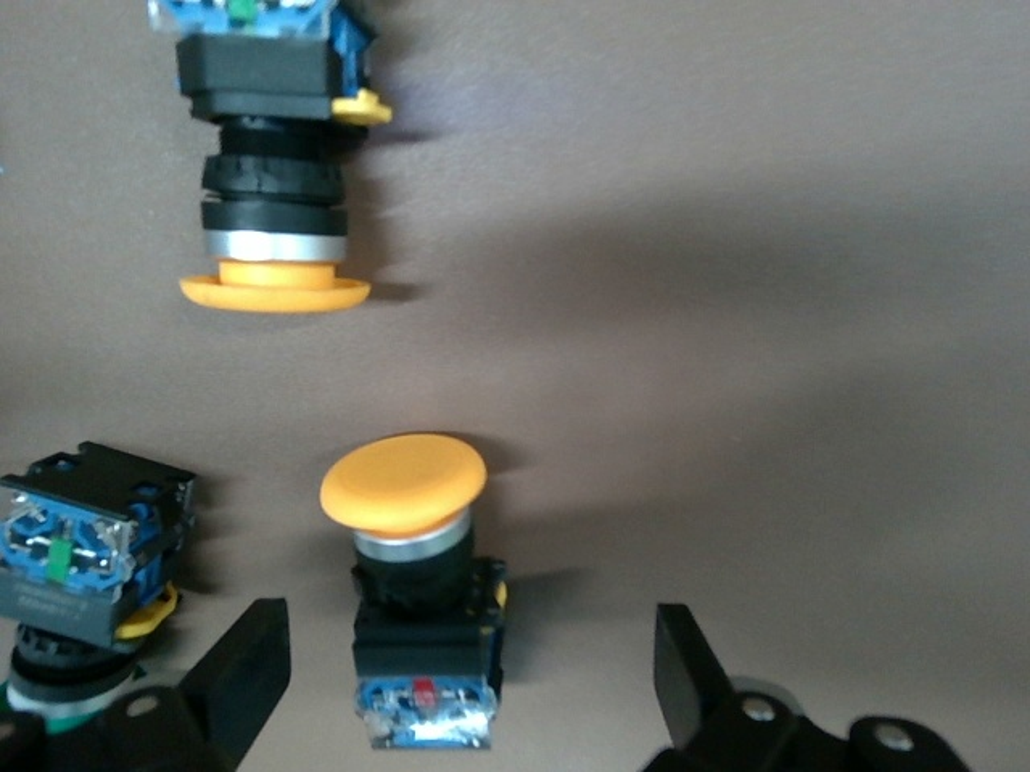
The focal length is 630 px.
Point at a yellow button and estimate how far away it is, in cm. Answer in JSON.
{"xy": [398, 486], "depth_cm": 14.0}
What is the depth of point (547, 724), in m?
0.19
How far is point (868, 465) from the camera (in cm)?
16.0
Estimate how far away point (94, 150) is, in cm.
15.0
